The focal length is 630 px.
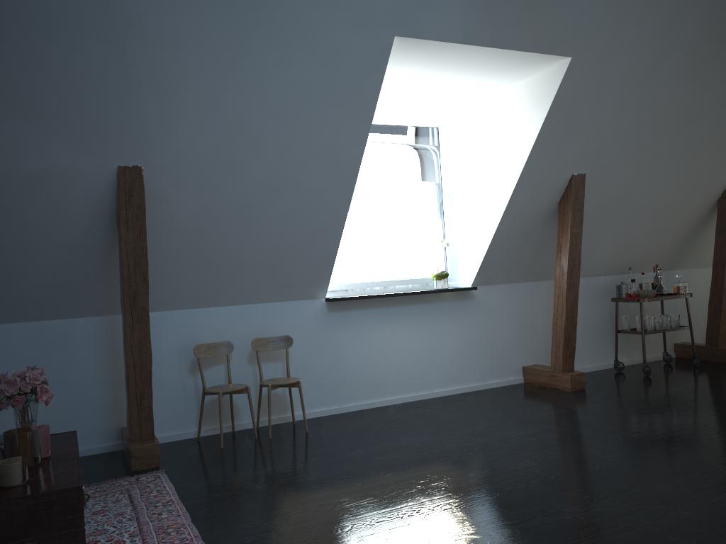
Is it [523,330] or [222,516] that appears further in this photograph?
[523,330]

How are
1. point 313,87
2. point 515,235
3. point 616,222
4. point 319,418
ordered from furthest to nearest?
point 616,222 → point 515,235 → point 319,418 → point 313,87

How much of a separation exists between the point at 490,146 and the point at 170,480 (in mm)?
3621

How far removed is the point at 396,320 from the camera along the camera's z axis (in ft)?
17.8

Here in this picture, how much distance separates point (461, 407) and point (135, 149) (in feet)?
10.3

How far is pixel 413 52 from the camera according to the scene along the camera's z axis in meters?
4.18

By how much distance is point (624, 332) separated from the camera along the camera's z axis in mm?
6177

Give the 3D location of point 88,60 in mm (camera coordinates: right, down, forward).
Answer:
(-1444, -1112, 3304)

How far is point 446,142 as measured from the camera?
19.4ft

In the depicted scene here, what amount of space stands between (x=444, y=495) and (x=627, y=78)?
3.49m

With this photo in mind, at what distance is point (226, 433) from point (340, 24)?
2996 millimetres

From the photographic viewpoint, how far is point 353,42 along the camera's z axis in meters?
3.80

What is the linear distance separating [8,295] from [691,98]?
5.40 meters

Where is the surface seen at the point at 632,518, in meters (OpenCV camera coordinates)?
(1.17, 1.08, 2.74)

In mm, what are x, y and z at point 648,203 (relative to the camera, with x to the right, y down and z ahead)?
(2704, -648, 5957)

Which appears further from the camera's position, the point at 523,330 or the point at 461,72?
the point at 523,330

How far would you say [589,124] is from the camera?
4988mm

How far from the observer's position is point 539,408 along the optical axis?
16.1 ft

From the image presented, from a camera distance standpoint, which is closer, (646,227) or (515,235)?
(515,235)

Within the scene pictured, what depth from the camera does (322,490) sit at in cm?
334

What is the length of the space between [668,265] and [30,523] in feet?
21.5

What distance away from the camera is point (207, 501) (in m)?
3.27

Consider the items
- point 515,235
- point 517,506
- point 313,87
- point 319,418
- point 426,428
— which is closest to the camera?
point 517,506
